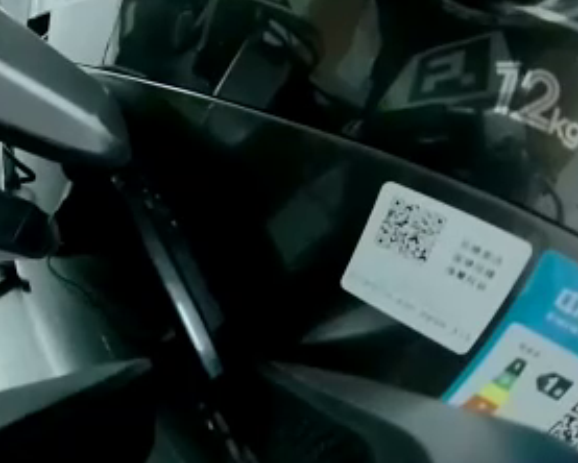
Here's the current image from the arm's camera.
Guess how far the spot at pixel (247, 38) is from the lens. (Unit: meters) 0.094 meters.
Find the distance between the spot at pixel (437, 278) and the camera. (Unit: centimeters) 7.9 centimeters.
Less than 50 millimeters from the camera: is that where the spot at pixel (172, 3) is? Nope.
